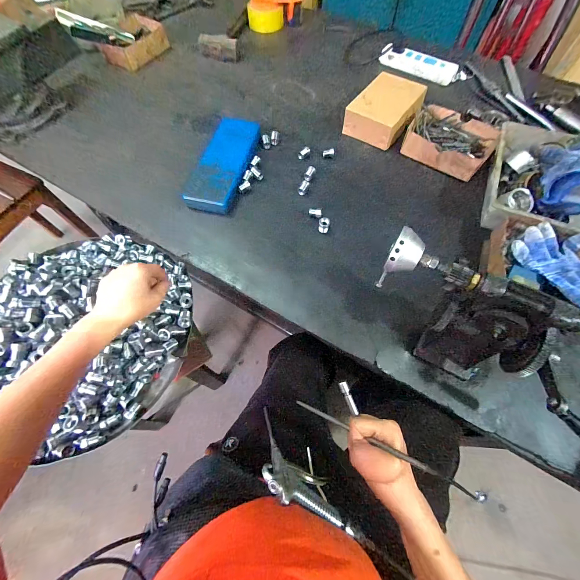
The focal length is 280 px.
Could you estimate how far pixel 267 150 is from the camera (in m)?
0.623

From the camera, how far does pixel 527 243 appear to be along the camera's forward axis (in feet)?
1.537

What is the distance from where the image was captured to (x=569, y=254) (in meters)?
0.454

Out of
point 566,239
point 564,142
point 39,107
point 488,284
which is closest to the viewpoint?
point 488,284

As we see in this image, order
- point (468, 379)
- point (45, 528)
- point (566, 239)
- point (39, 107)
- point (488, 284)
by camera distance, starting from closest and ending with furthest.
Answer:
point (488, 284), point (468, 379), point (566, 239), point (39, 107), point (45, 528)

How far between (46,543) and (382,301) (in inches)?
43.58

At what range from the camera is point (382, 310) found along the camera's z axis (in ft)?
1.439

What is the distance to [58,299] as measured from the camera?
42.7cm

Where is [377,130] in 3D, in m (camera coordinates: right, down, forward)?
(0.190, -0.345, 0.601)

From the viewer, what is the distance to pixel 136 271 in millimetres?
366

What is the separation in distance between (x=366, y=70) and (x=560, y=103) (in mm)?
481

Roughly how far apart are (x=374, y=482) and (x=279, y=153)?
24.25 inches

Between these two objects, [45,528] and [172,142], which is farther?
[45,528]

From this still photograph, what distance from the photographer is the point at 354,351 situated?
1.416ft

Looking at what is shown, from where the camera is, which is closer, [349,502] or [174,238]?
[349,502]

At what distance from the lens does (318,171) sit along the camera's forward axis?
1.939ft

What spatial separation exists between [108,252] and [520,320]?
2.069 feet

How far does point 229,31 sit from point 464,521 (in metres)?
1.646

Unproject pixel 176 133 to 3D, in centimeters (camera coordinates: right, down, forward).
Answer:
(-25.6, -35.2, 62.6)

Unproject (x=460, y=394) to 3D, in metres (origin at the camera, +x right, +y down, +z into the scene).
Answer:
(0.250, 0.153, 0.407)

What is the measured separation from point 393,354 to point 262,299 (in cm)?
22.7

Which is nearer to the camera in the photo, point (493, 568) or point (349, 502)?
point (349, 502)

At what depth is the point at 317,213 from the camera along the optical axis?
1.729ft
